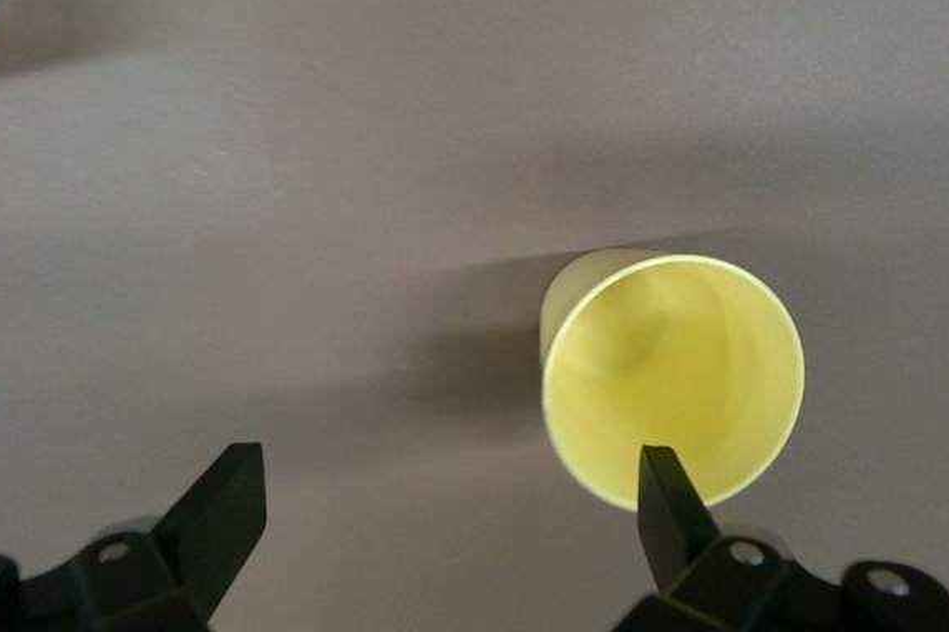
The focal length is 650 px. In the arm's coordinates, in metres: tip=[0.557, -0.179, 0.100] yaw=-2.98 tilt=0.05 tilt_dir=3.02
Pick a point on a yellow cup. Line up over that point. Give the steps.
Yellow cup: at (672, 349)
Where the gripper would land: (455, 370)
Gap right in the picture ≈ 0.084 m
Gap up in the picture ≈ 0.010 m
Picture right, in the arm's axes = (cos(yaw), sin(yaw)) = (cos(-2.98), sin(-2.98)) = (-0.987, -0.161)
Picture up, in the arm's axes = (-sin(yaw), cos(yaw)) = (0.161, -0.987)
Move = gap right × picture right + gap up × picture up = 0.084 × (-0.987, -0.161) + 0.010 × (0.161, -0.987) = (-0.081, -0.023) m
Goal = tip + move = (0.557, -0.179) + (-0.081, -0.023) = (0.476, -0.202) m
Distance to move = √((-0.081)² + (-0.023)²) = 0.084 m
Already lined up (within 0.02 m)? 0.084 ≥ 0.02, so no
